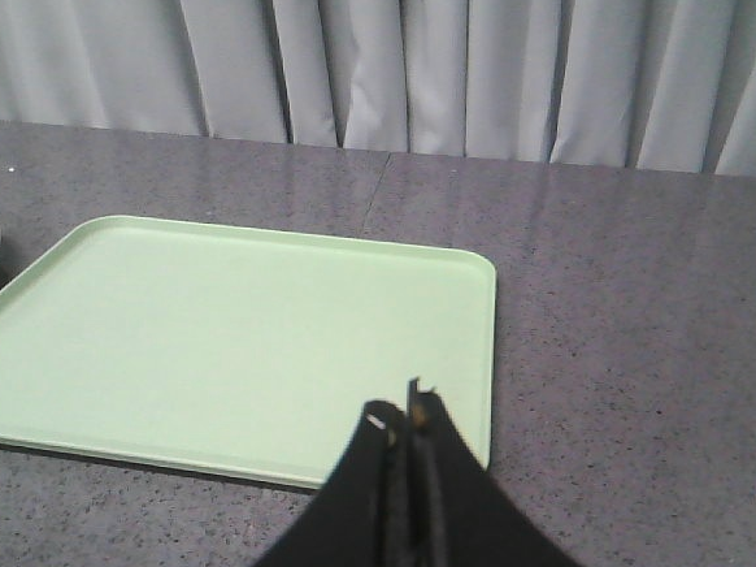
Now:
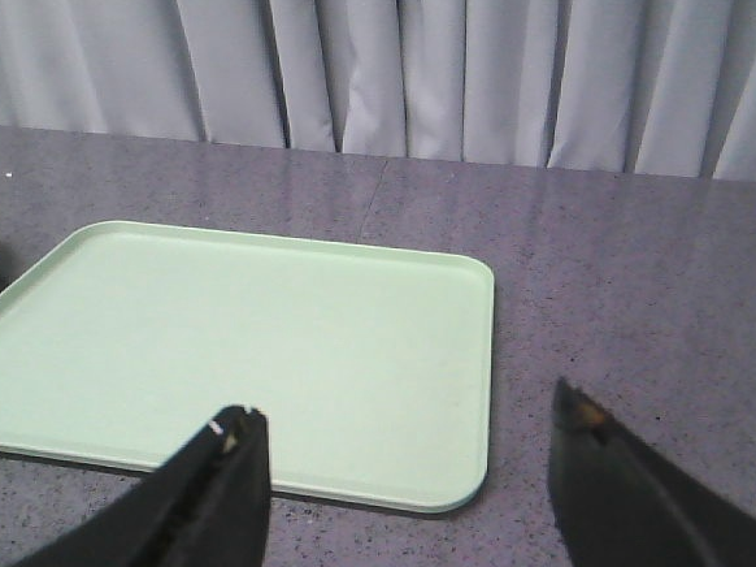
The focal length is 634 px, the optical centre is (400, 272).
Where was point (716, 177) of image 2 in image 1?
[718, 173]
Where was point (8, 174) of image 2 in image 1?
[10, 169]
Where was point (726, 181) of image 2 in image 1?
[728, 177]
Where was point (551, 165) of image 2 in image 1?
[553, 161]
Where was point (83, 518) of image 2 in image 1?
[87, 510]
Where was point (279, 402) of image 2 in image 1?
[282, 396]
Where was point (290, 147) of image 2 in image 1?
[292, 142]
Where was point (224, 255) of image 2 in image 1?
[226, 250]
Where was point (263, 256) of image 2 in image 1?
[265, 251]
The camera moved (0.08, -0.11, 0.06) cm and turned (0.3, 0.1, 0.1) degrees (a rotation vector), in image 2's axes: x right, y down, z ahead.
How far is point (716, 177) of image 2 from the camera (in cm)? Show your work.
Match in image 1: (718, 173)
Lens distortion: small
Corrected for the turn = (718, 173) rotated by (-0.3, -0.1, -0.1) degrees = (716, 176)
Parallax in y = 176 − 177 = -1 px, too small to triangulate
Estimated depth ≈ 72.8 cm
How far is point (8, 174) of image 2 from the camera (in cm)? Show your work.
Match in image 1: (10, 169)
Lens distortion: small
Corrected for the turn = (10, 169) rotated by (-0.3, -0.1, -0.1) degrees = (9, 173)
Parallax in x = 9 − 8 = 1 px, too small to triangulate
Estimated depth ≈ 72.5 cm
